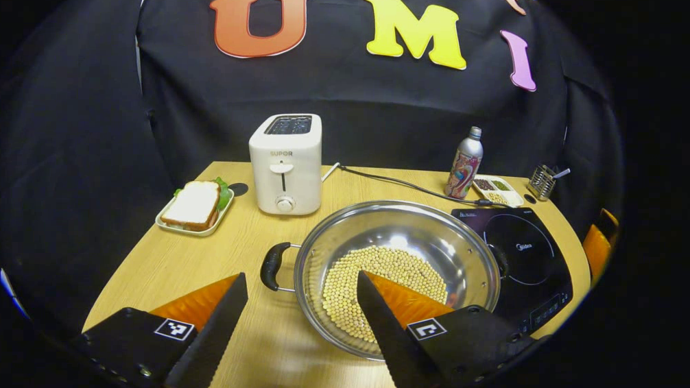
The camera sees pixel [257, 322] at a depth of 209 mm.
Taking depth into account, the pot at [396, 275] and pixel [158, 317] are 287 mm apart.
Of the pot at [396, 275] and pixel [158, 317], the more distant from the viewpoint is the pot at [396, 275].
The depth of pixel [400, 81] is 556 mm.
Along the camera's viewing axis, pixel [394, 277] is 284 mm out.
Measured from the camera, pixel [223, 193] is 376 mm away.
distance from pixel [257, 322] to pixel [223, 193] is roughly 281 mm
